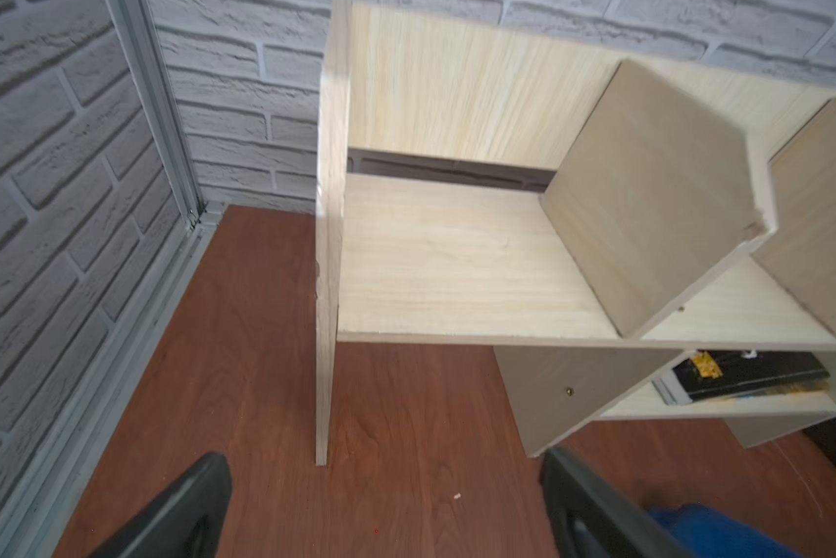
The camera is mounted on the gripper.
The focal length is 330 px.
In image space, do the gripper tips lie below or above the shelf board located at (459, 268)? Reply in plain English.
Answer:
The gripper tips appear below the shelf board located at (459, 268) in the photo.
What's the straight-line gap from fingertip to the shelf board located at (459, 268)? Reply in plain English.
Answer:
roughly 16.5 cm
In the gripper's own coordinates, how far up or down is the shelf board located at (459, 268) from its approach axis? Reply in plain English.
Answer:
Move 2.3 cm down.
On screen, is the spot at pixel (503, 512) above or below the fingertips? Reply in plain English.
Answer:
In the photo, the spot at pixel (503, 512) is below the fingertips.
